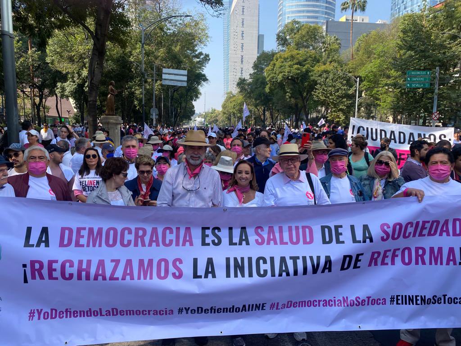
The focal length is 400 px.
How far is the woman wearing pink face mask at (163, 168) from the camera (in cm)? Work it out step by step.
Edges: (161, 155), (161, 180)
Actual span ≈ 37.2 cm
Span in the image = 180 - 155 = 25 px
Distance = focal length * actual span / span in the image = 400 * 37.2 / 25 = 595.2 cm
